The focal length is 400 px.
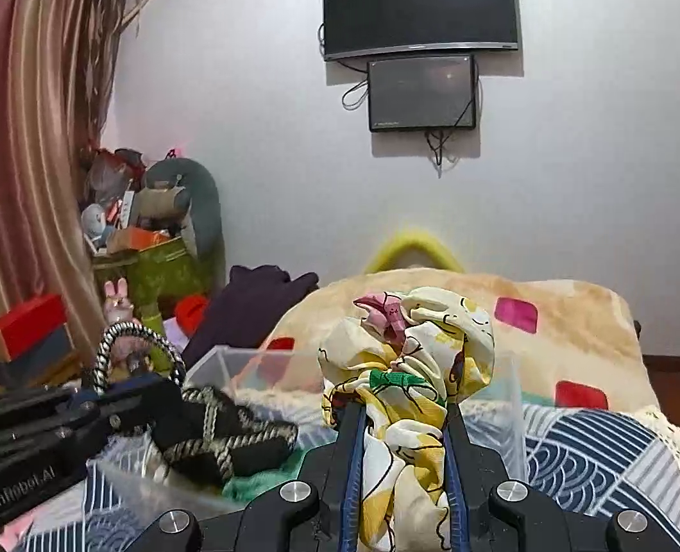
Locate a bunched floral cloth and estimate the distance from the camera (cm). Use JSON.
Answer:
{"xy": [409, 358], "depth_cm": 11.6}

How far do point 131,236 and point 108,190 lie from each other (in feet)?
1.753

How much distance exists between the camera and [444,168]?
1.421 meters

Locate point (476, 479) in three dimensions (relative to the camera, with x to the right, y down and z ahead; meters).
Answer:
(0.029, 0.045, 0.075)

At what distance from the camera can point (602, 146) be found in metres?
1.167

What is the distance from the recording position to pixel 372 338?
0.125 m

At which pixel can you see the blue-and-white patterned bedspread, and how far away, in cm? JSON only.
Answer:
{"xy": [589, 447], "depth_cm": 21.1}

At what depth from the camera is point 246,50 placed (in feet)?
5.040

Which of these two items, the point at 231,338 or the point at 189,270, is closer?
the point at 231,338

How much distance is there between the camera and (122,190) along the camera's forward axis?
172.3 centimetres

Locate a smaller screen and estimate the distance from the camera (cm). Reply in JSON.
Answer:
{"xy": [423, 93], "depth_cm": 129.1}

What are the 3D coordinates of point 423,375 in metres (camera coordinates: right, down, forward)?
(0.024, 0.029, 0.112)

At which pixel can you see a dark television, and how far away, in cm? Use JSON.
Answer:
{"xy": [420, 5], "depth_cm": 119.4}

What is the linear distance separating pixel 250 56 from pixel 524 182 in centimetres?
126.6

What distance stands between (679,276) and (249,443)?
170.7cm

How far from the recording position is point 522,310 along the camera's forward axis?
2.266 feet

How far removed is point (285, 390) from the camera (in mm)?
335

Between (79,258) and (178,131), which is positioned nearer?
(79,258)

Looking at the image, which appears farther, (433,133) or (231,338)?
(433,133)

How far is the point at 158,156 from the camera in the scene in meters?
1.844

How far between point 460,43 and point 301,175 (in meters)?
0.824
